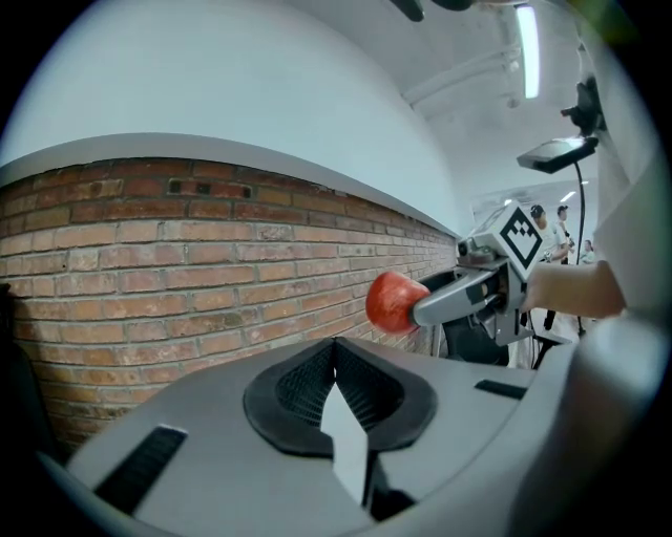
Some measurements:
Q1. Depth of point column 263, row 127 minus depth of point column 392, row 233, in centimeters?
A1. -60.2 cm

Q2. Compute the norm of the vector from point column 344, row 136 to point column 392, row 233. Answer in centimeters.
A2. 58.2 cm

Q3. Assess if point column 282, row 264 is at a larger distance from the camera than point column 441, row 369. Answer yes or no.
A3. yes

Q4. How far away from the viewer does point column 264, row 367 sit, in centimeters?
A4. 7.0 cm

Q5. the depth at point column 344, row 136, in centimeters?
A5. 46.8 cm

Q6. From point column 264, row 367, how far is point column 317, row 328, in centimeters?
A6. 50.1 cm

